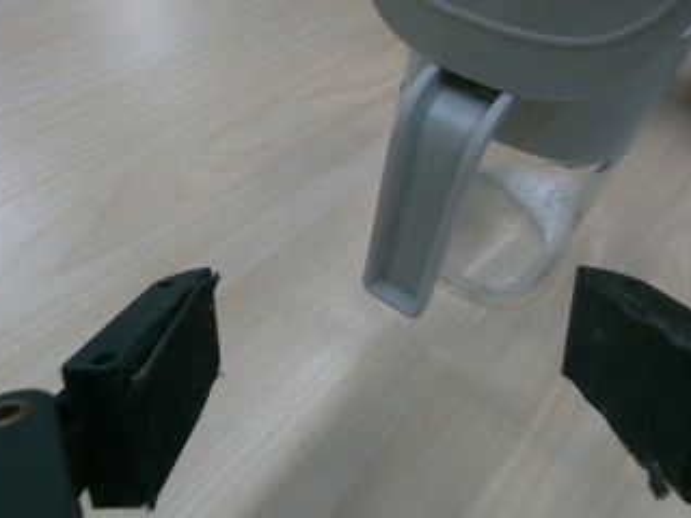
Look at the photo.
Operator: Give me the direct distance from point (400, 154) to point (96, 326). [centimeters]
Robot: 12.4
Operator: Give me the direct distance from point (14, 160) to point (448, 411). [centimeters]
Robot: 22.1
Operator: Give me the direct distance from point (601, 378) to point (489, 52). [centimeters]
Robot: 7.1
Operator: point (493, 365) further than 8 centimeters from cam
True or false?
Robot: True.
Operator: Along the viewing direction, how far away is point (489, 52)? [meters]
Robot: 0.102
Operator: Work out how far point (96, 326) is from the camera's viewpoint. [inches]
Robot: 6.6
